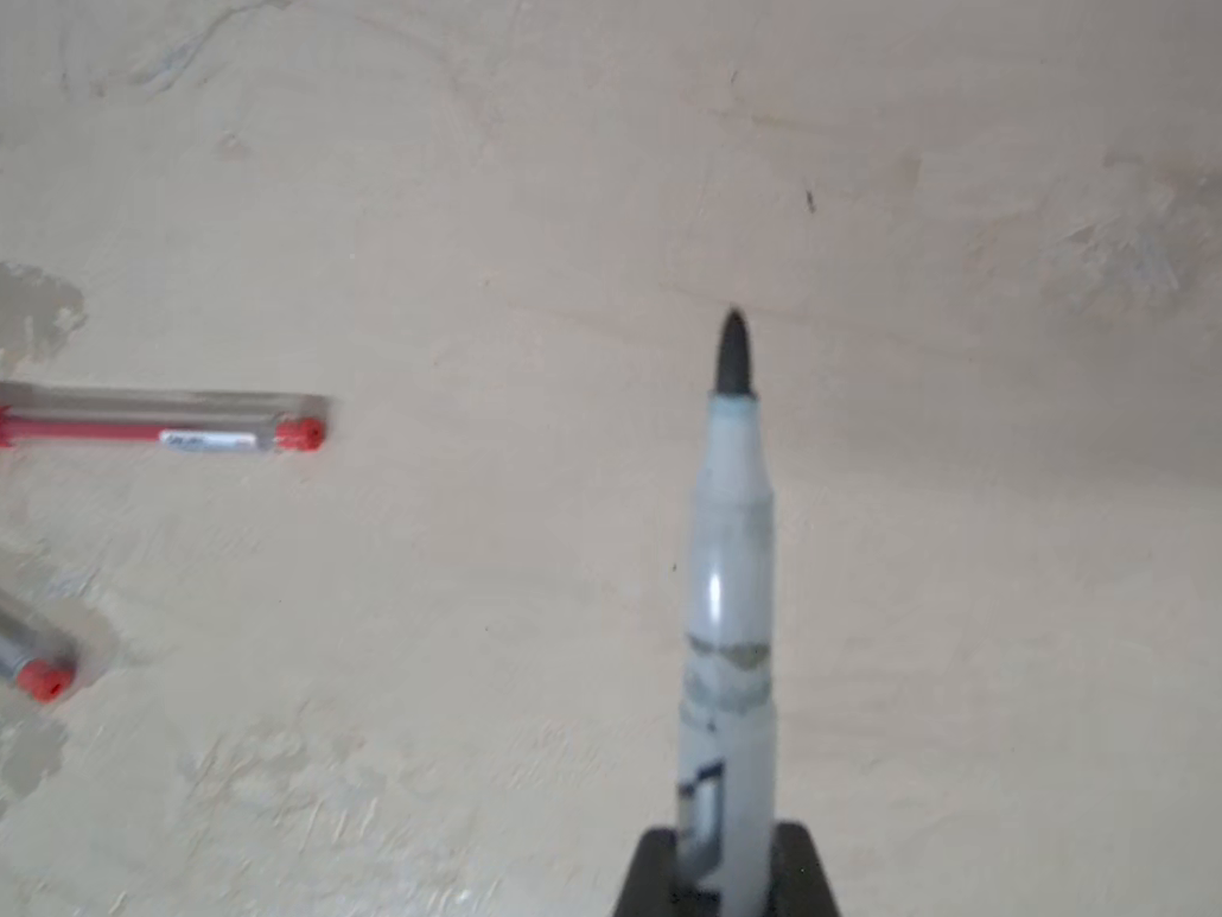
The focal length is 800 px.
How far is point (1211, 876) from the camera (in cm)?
17.4
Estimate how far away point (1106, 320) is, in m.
0.19
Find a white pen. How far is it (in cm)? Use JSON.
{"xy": [706, 683], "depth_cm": 8.5}
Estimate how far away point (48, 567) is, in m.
0.21
